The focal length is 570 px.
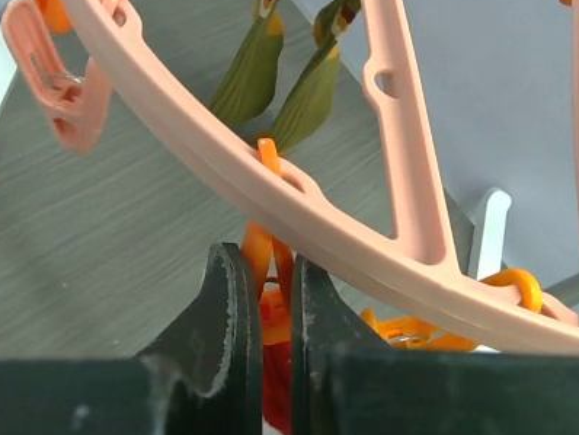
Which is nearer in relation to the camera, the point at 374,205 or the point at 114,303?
the point at 114,303

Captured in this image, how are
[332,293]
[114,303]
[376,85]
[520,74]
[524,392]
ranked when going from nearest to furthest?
[524,392] → [332,293] → [376,85] → [114,303] → [520,74]

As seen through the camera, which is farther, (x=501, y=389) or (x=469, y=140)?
(x=469, y=140)

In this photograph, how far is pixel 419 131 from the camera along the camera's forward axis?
13.3 centimetres

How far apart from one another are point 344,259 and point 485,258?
578 mm

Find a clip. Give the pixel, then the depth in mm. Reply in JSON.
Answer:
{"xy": [265, 234], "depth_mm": 124}

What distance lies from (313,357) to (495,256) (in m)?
0.626

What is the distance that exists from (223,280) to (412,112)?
6.1 cm

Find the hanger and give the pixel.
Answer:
[392, 101]

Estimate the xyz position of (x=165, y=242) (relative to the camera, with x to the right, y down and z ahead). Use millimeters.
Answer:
(-115, 23, 530)

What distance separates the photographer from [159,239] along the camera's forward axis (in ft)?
1.735

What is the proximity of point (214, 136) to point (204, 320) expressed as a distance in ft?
0.122

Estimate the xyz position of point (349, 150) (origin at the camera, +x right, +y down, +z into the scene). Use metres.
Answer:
(0.070, -0.077, 0.659)

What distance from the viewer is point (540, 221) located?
68.6 cm

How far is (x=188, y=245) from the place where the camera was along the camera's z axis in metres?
0.538

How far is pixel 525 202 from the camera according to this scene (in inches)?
27.11

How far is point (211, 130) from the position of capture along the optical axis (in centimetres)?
11.1

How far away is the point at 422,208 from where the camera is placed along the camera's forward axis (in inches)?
4.88

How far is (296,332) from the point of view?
0.297ft
